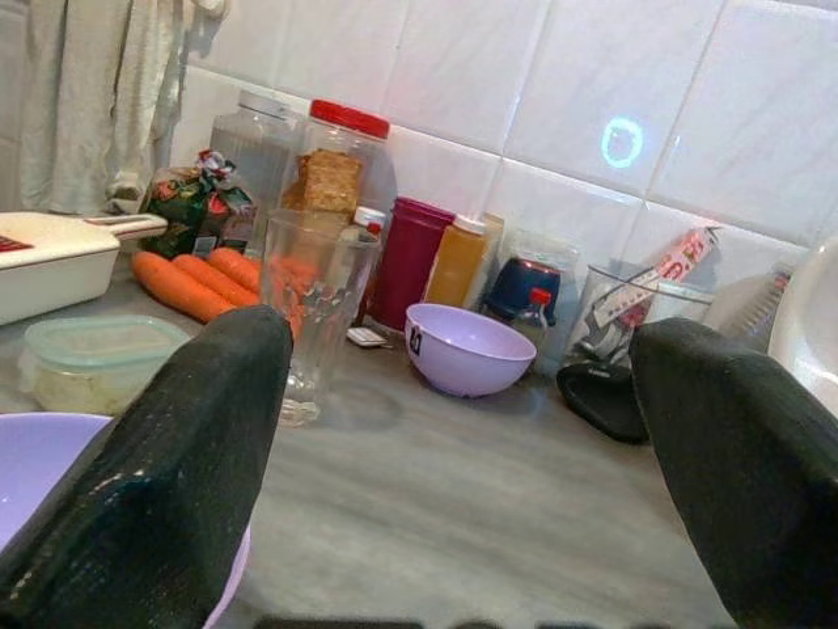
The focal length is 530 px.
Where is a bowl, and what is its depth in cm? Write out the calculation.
Position in the image: (469, 354)
Edges: (405, 334), (523, 373)
Size in the image = √((523 − 405)² + (373 − 334)²) = 124 px
Physical size ≈ 12.1 cm
Depth = focal length × physical size ÷ size in the image = 530 × 12.1 ÷ 124 = 51.7 cm
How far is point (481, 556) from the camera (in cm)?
31.4
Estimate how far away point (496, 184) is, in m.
0.708
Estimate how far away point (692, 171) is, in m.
0.630
